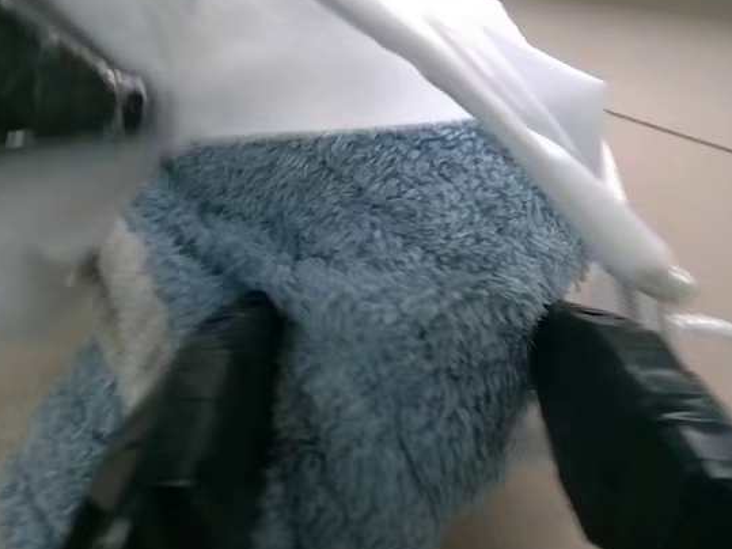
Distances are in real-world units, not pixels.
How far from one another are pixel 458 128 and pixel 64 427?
0.088 metres

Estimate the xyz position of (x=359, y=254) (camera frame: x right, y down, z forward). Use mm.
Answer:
(-1, -3, 90)

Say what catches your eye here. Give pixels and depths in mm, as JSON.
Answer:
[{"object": "towel", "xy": [380, 307], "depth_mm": 84}]

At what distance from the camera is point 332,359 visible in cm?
8.3

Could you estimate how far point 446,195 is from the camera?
94mm

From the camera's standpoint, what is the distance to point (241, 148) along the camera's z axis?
0.099m

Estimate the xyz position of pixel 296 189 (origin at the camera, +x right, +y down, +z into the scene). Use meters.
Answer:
(-0.013, -0.015, 0.096)

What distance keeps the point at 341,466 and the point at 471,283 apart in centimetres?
3.5

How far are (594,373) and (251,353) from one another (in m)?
0.048

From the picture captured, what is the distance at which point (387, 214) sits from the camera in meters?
0.093

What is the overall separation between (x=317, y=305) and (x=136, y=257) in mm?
37

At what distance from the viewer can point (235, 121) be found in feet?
0.324

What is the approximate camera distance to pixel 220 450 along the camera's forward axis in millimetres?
65

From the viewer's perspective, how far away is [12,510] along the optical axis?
3.61 inches

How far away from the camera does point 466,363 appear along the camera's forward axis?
0.085 metres
